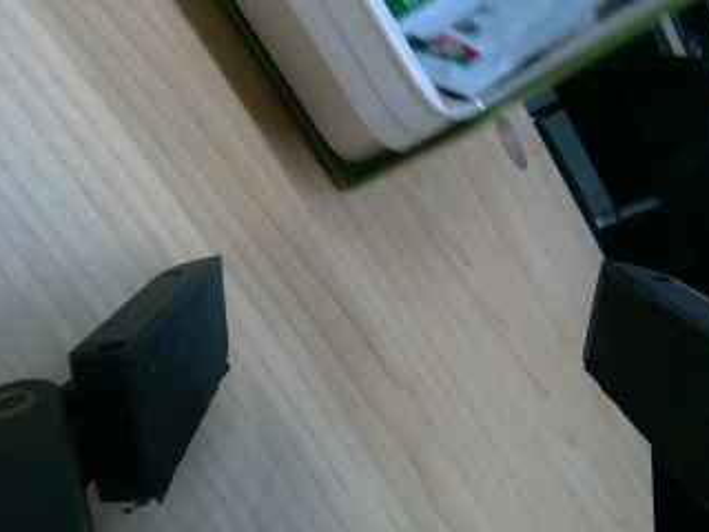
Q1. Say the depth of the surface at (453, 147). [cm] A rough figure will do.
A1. 27 centimetres.

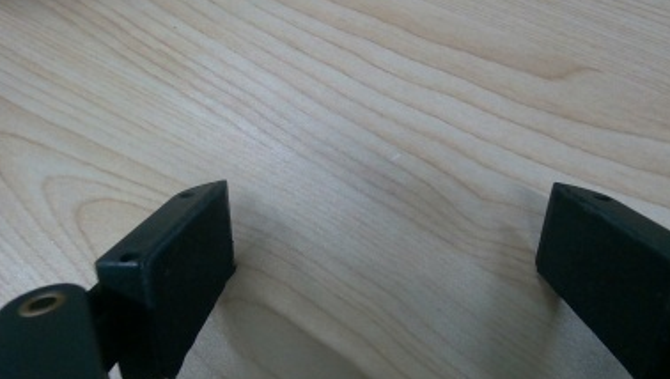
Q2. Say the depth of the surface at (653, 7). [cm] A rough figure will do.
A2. 14 centimetres.

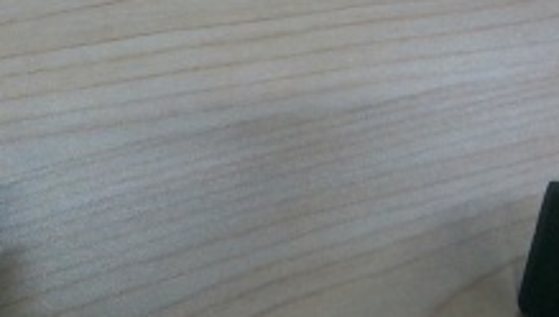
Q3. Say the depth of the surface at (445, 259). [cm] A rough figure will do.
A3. 10 centimetres.

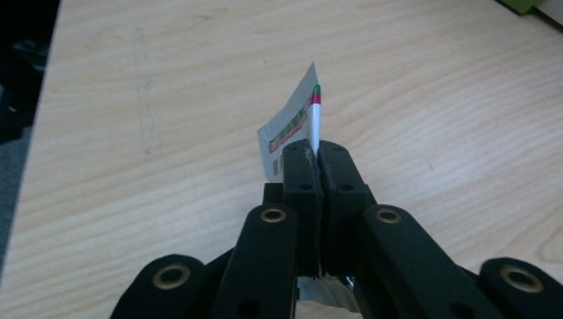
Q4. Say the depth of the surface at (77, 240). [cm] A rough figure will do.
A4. 17 centimetres.

